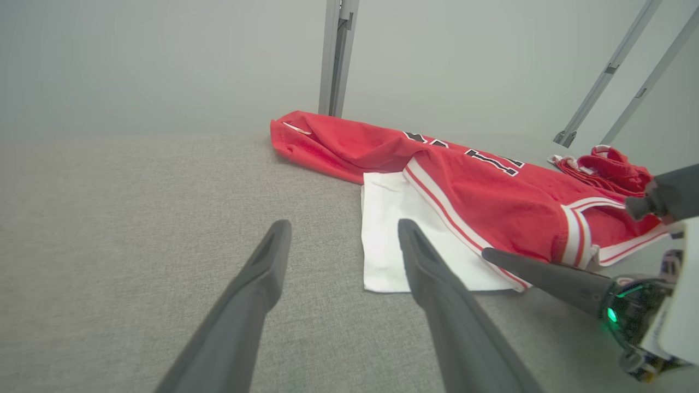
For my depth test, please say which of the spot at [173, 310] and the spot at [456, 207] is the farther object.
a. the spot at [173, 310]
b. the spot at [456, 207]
b
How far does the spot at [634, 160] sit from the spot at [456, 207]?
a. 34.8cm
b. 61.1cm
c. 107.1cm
c
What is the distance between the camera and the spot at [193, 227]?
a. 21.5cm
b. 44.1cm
a
